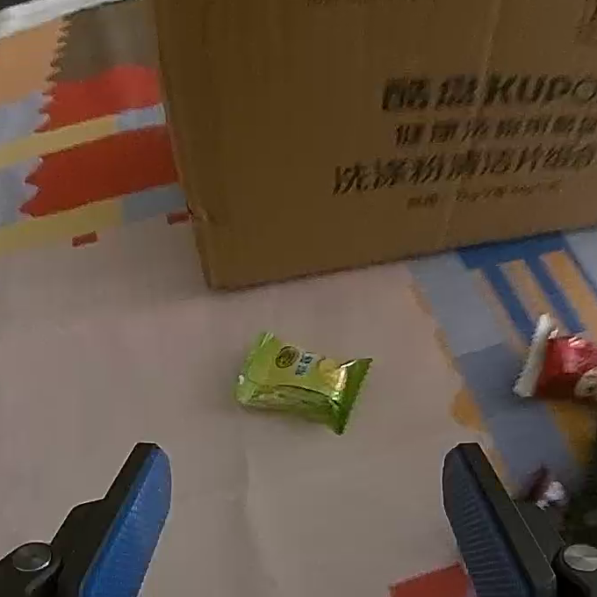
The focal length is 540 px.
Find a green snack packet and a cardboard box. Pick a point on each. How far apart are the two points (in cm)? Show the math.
Green snack packet: pixel (280, 377), depth ≈ 19.0 cm
Cardboard box: pixel (402, 61), depth ≈ 14.8 cm
Difference in the image plane ≈ 10.6 cm
Depth difference = 19.0 - 14.8 = 4.2 cm
Straight-line distance = √(difference in the image plane² + depth difference²) = √(10.6² + 4.2²) = 11.4 cm
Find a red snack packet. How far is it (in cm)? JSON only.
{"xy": [564, 366], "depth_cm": 18.2}
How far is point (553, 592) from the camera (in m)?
0.067
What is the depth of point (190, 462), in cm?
18.3
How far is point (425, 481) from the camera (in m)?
0.177
